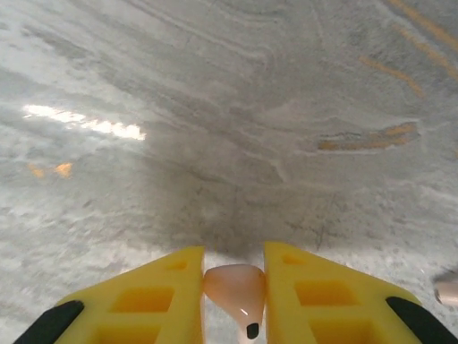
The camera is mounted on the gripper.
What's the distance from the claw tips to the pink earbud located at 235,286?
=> 0.006 metres
